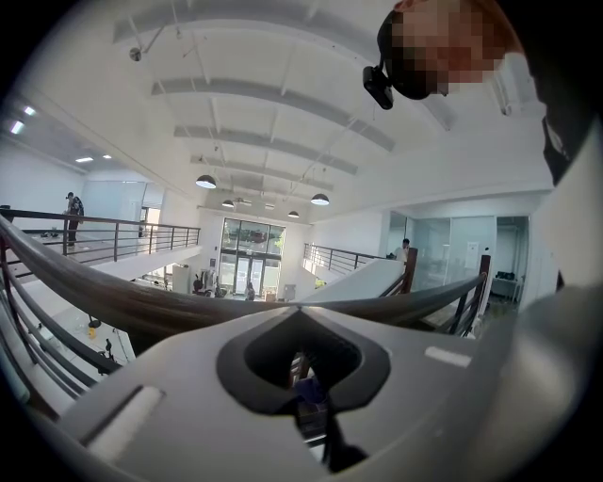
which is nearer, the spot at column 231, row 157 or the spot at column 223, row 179 The spot at column 231, row 157
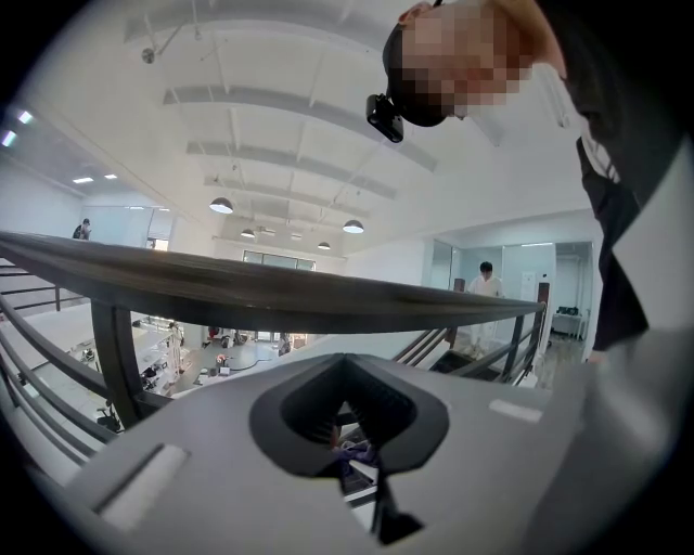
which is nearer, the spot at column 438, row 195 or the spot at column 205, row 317 The spot at column 205, row 317
